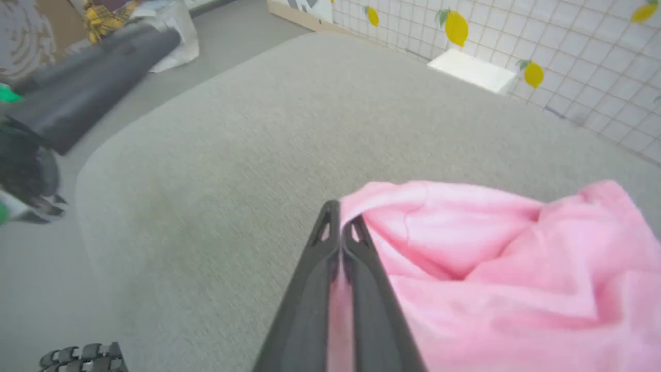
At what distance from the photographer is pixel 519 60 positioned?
69.7 centimetres

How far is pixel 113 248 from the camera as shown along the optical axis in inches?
9.65

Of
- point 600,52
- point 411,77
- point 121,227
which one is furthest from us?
point 600,52

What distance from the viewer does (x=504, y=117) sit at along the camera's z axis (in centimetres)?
26.5

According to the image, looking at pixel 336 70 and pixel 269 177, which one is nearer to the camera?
pixel 269 177

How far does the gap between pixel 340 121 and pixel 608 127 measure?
794 mm

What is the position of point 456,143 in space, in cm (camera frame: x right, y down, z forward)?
(12.1, -4.0, 24.8)

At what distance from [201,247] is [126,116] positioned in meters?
1.08

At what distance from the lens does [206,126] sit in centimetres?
30.8

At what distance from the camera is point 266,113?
0.30 metres

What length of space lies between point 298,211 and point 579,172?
248 millimetres

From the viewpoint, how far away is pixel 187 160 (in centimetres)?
28.2

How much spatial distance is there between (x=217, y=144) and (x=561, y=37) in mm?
820

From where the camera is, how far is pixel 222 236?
22.5 centimetres

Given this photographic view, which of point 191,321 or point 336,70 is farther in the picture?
point 336,70

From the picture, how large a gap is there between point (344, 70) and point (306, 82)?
0.176 feet

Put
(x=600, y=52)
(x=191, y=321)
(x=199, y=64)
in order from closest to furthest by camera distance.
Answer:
(x=191, y=321)
(x=600, y=52)
(x=199, y=64)

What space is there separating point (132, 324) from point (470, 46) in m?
0.97

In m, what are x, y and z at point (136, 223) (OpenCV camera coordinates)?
(-0.197, 0.039, 0.252)

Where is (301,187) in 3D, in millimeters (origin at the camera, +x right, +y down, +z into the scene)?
(-28, 2, 239)

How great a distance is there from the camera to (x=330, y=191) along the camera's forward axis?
0.23 metres

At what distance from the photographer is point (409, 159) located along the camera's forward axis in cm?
24.0

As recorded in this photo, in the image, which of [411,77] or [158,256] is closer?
[158,256]
